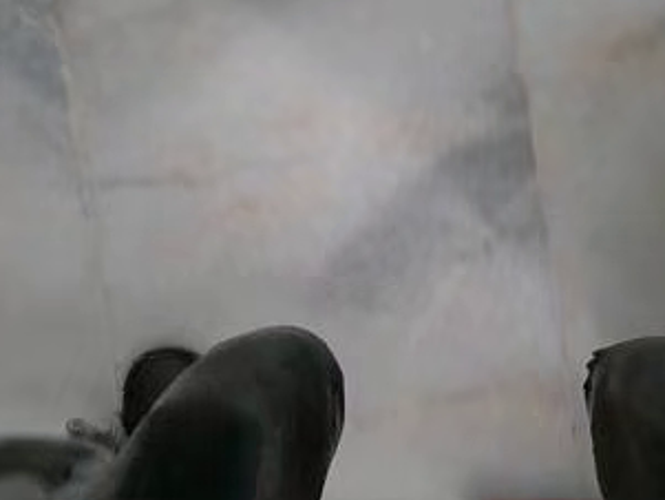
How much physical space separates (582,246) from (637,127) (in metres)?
0.095

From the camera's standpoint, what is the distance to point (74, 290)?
0.636m

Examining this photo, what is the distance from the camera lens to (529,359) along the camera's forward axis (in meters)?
0.621

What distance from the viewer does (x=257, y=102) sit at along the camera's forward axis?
64.0cm

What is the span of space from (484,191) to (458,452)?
0.186 m

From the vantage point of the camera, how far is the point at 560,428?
2.025 feet

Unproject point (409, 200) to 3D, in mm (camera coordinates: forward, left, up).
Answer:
(633, -55, 34)

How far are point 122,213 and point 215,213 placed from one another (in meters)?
0.064

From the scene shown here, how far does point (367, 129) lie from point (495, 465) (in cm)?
25.5

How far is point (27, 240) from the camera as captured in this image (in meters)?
0.640

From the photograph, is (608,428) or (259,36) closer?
(608,428)

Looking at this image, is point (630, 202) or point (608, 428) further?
point (630, 202)

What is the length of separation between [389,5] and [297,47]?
0.237 ft

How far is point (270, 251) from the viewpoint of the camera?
63.3 centimetres

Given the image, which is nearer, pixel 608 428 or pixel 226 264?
pixel 608 428

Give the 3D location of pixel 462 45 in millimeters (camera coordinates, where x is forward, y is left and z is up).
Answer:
(638, -93, 144)

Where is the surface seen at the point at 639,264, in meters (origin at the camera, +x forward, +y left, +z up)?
(0.623, -0.219, -0.011)

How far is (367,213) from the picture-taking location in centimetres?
63.3

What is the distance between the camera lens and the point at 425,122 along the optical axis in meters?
0.636

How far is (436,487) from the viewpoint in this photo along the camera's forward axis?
2.035 feet

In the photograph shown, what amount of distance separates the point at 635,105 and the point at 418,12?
0.168 m
